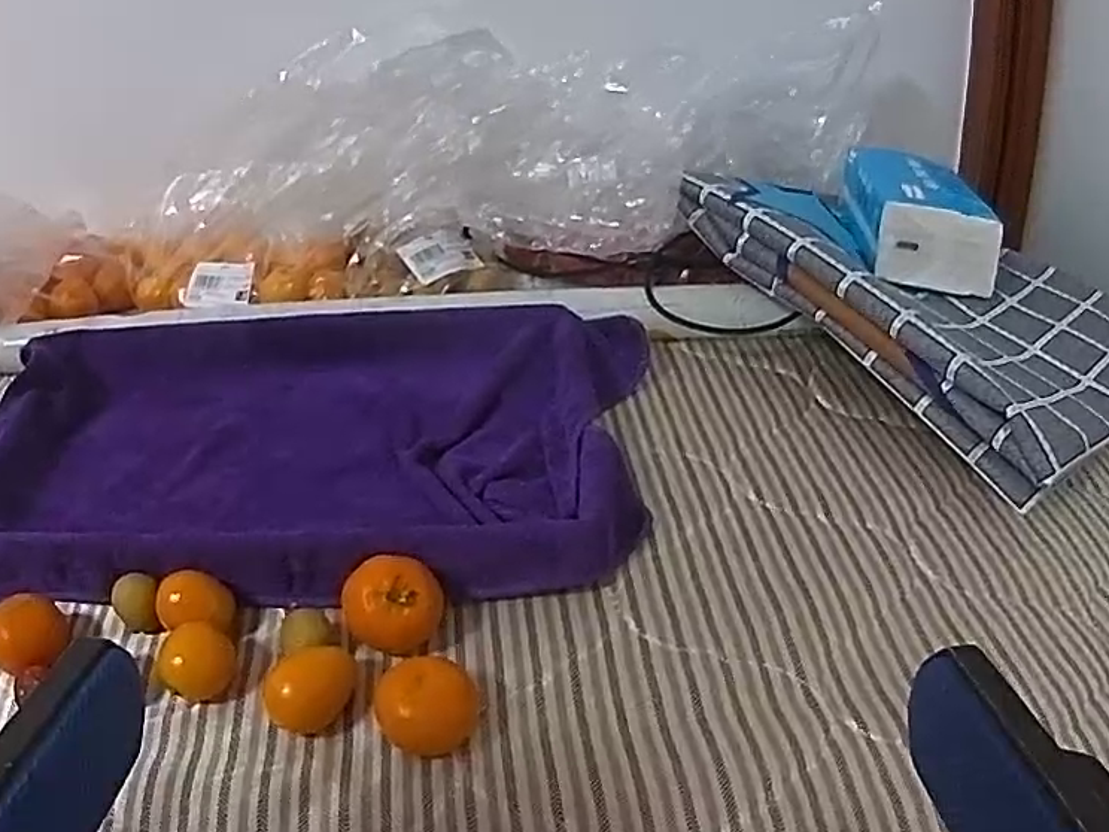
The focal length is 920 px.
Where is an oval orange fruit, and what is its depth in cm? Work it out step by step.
Pixel: (430, 701)
Opposite edges: (373, 706), (479, 706)
Size in pixels = 479 - 373 = 106 px
Physical size ≈ 4.0 cm
Depth = focal length × physical size / size in pixels = 920 × 4.0 / 106 = 34.7 cm
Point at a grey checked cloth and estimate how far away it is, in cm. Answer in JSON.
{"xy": [1050, 358], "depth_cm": 51.4}
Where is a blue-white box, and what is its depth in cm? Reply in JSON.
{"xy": [918, 224], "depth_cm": 55.2}
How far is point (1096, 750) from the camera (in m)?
0.308
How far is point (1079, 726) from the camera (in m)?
0.320
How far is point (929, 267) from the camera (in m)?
0.561
